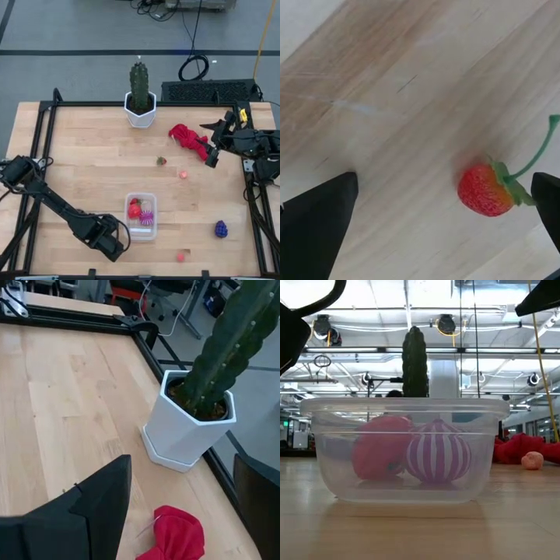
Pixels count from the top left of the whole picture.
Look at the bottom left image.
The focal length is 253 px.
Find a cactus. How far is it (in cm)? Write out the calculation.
Position in the image: (238, 337)
Edges: (213, 329), (254, 354)
Size in the image = √((254 − 213)² + (354 − 329)²) = 48 px
True size ≈ 6.5 cm
Depth = focal length × true size / size in the image = 253 × 6.5 / 48 = 34.3 cm
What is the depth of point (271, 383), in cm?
298.6
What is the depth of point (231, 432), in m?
2.084
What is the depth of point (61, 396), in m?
0.496
